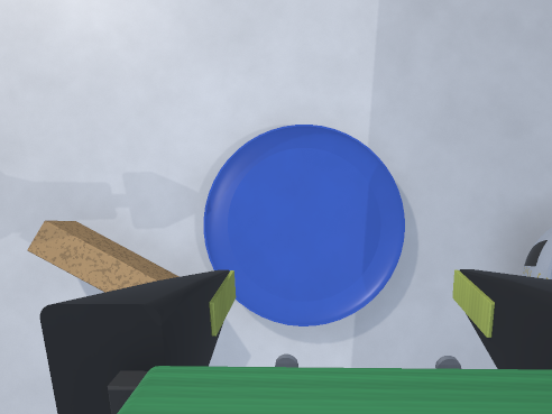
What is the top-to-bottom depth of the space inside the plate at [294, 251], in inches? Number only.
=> 0.4
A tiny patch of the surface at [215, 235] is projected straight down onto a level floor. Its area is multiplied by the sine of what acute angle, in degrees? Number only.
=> 62
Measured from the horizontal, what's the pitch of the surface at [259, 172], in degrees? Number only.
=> 0
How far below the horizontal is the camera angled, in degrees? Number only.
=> 86
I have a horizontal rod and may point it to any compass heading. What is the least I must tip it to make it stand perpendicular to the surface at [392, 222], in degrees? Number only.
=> 63
